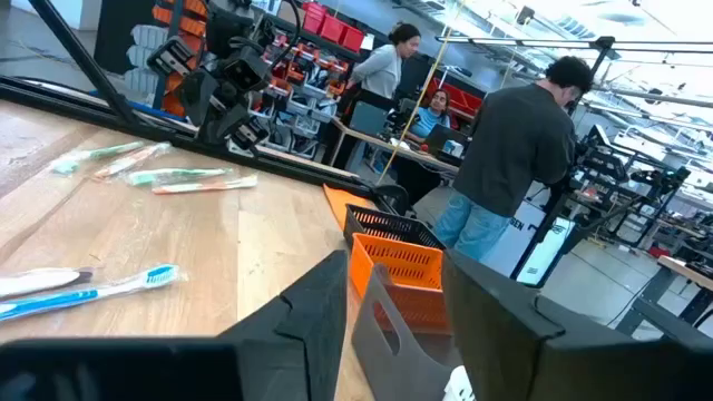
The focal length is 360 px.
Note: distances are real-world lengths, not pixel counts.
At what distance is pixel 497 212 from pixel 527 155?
29.6cm

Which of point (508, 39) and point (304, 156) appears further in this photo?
point (508, 39)

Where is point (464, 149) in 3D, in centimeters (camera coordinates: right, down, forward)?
(86.8, -42.2, 293.3)

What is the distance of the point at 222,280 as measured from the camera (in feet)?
1.221

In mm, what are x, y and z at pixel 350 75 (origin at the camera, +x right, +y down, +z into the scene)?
(-48, -833, 2368)

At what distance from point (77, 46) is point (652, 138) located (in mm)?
5873

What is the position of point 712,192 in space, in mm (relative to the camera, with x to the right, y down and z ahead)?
(4075, -107, 4092)

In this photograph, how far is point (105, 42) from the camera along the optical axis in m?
3.645

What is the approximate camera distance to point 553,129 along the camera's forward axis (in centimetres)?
152.9

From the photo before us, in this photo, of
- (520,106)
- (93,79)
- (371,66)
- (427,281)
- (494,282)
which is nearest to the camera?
(494,282)

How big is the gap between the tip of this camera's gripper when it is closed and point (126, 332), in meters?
0.260

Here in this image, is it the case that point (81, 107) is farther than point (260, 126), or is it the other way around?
point (81, 107)

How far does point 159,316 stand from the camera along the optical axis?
11.70 inches

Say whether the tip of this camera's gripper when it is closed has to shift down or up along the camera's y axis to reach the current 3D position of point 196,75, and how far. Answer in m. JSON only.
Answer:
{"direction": "up", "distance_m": 0.187}

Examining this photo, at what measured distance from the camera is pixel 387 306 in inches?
12.08

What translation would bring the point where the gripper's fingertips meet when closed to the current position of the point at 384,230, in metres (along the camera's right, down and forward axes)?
(0.036, 0.030, 0.502)

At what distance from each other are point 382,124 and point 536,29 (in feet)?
11.717

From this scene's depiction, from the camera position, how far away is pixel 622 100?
4.582 m

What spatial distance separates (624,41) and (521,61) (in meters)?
1.210

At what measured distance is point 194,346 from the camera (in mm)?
34

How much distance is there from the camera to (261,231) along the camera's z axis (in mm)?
500

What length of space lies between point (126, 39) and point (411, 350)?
449.5 centimetres

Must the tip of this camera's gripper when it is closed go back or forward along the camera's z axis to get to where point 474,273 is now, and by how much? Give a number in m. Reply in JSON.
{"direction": "back", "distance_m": 0.024}

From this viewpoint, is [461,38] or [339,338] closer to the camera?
[339,338]

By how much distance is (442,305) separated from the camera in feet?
1.375

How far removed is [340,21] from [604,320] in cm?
304.4

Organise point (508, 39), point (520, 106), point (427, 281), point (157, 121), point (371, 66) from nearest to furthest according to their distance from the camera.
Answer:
point (427, 281) < point (157, 121) < point (520, 106) < point (371, 66) < point (508, 39)
